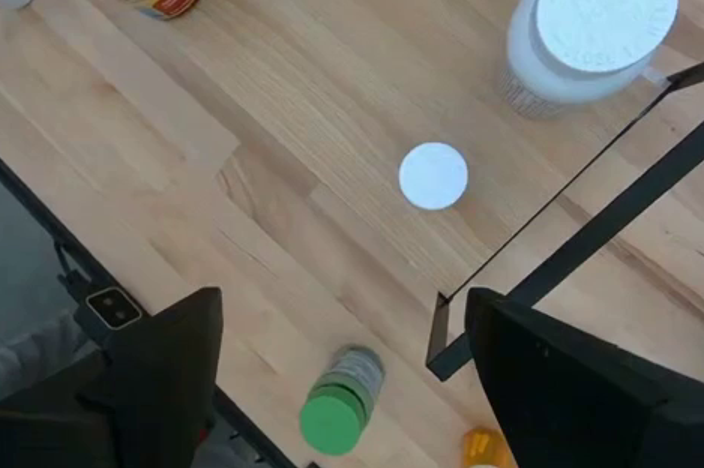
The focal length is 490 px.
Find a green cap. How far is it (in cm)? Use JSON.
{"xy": [332, 411], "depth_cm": 33.8}
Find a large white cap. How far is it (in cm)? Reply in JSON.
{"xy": [605, 9], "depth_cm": 19.5}
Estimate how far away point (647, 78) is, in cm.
30.3
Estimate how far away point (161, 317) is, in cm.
8.7
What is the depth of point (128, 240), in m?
0.489
